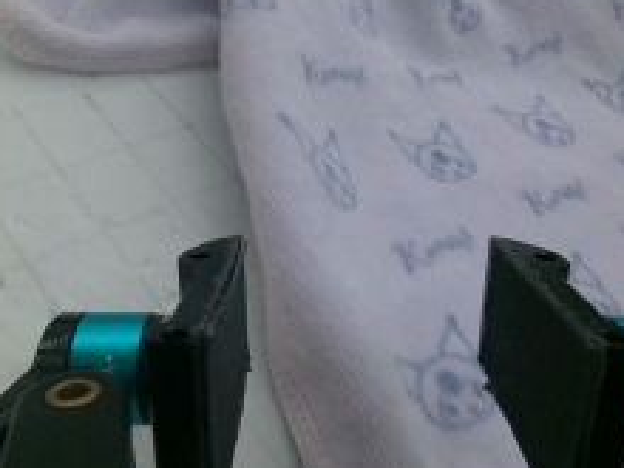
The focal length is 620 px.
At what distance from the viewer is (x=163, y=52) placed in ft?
0.641

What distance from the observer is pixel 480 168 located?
198mm

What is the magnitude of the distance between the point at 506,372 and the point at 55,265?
0.327 ft

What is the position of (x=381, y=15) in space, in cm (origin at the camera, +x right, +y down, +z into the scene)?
(2.5, -8.0, 22.8)

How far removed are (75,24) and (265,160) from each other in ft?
0.266

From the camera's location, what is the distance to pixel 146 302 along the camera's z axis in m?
0.138

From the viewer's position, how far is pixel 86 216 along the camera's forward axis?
15.0 cm

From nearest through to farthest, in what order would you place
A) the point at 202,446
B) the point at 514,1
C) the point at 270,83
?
the point at 202,446 → the point at 270,83 → the point at 514,1

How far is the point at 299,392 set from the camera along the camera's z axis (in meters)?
0.111

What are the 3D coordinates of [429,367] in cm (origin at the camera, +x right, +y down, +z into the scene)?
(2.5, 2.9, 13.3)

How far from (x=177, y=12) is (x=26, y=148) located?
0.241 feet

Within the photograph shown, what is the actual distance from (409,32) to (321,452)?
0.563 ft

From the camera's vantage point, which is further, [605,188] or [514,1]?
[514,1]

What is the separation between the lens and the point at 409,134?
0.198m

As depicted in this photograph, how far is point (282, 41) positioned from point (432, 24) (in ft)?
0.238

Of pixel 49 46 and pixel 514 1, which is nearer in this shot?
pixel 49 46

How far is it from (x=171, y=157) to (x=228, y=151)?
1.7 cm

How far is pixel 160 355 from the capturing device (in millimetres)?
71

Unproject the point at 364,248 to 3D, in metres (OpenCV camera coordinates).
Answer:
(0.014, 0.004, 0.161)

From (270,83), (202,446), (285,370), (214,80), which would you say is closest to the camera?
(202,446)

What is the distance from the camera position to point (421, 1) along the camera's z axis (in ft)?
0.765

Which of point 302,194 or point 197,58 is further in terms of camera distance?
point 197,58

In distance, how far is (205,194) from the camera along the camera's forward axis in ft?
0.540
